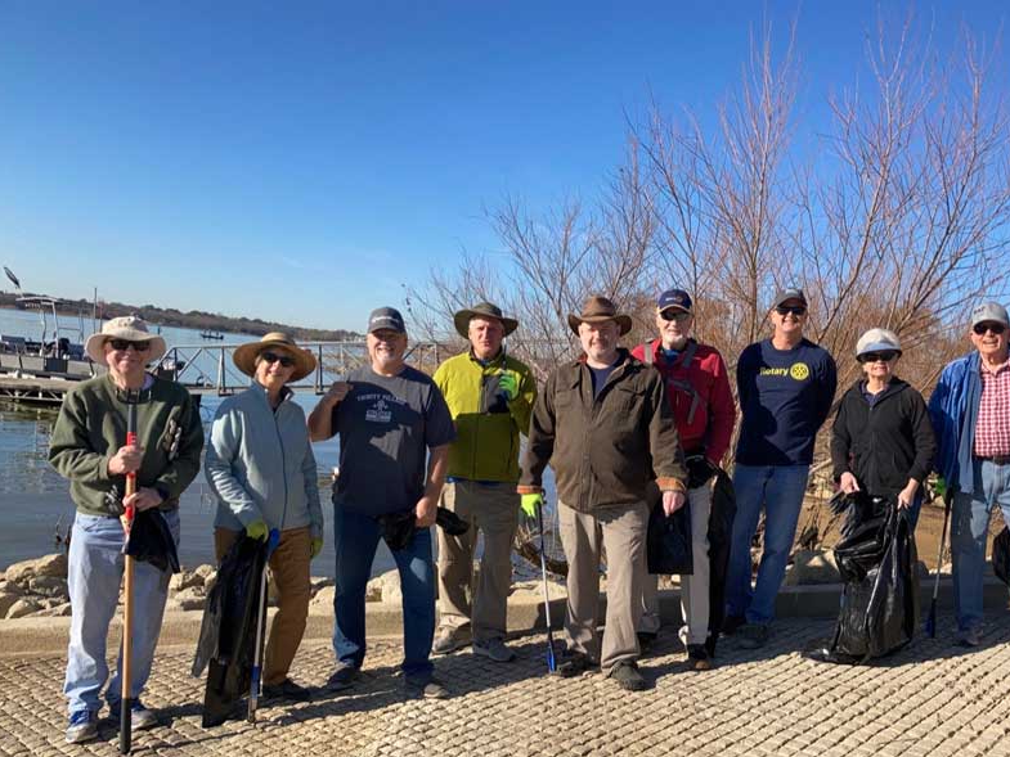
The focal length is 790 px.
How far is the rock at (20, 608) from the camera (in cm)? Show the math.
Edges: (3, 616), (40, 605)
Real span ≈ 28.8 cm
Apparent span = √((40 − 3)² + (616 − 605)²) = 39 px
Distance = focal length × real span ÷ apparent span = 790 × 28.8 ÷ 39 = 583.4 cm
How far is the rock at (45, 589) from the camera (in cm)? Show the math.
Edges: (27, 585), (67, 589)
Real span ≈ 39.7 cm
Apparent span = √((67 − 27)² + (589 − 585)²) = 40 px
Distance = focal length × real span ÷ apparent span = 790 × 39.7 ÷ 40 = 784.1 cm
